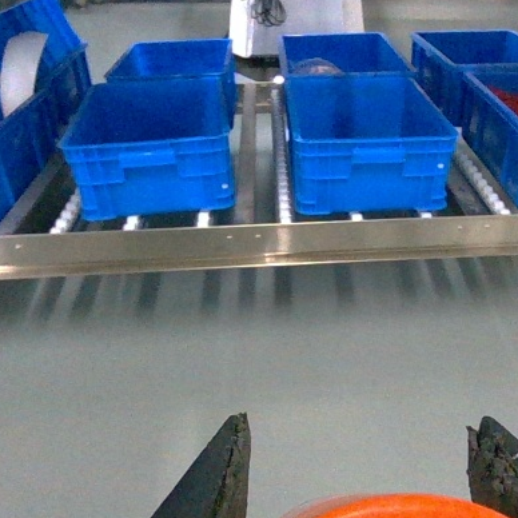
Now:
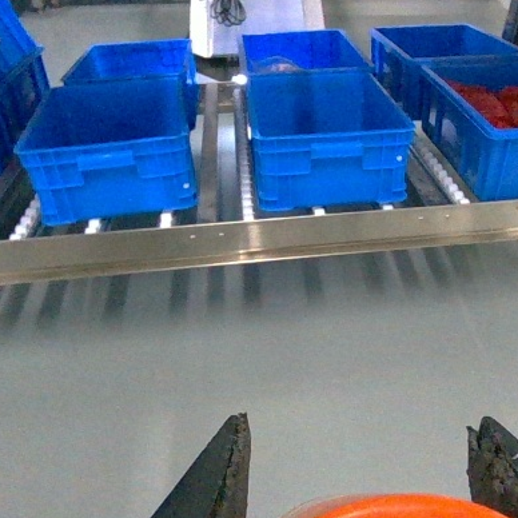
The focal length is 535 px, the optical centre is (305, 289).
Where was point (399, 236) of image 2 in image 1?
[437, 245]
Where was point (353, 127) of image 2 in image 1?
[391, 132]
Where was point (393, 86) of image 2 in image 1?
[434, 91]
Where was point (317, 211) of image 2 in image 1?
[354, 216]
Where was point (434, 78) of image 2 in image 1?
[477, 84]
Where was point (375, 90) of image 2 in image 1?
[417, 95]
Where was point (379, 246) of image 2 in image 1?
[415, 254]
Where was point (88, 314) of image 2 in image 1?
[121, 310]
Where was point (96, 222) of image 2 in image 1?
[135, 219]
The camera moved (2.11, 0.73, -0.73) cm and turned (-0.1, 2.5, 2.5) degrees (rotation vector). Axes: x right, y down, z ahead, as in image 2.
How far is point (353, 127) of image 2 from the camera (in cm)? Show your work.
Same point in image 1: (391, 132)
Lens distortion: small
With the camera's turn undone = (391, 132) rotated by (0.1, -2.5, -2.5) degrees = (360, 129)
Shift in x = 360 - 353 = 7 px, too small to triangulate
Estimated depth ≈ 144.6 cm
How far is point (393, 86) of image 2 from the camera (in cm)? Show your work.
Same point in image 1: (434, 91)
Lens distortion: small
With the camera's turn undone = (434, 91) rotated by (0.1, -2.5, -2.5) degrees = (401, 87)
Shift in x = 401 - 393 = 8 px, too small to triangulate
Estimated depth ≈ 160.9 cm
